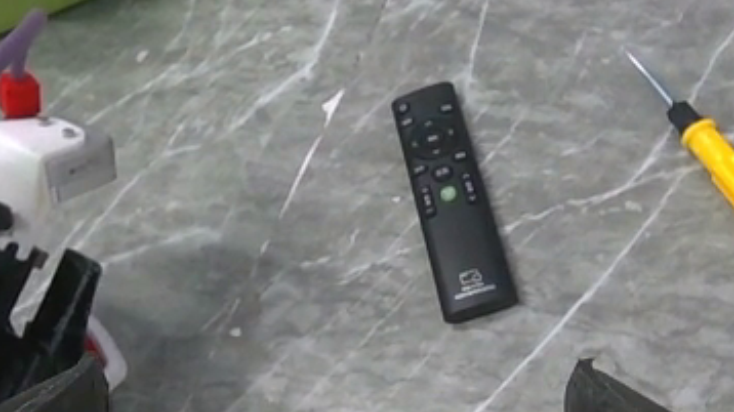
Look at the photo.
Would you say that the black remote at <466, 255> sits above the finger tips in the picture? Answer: Yes
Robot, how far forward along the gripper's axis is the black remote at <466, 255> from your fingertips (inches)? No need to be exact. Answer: 8 inches
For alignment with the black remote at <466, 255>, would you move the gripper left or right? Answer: Right
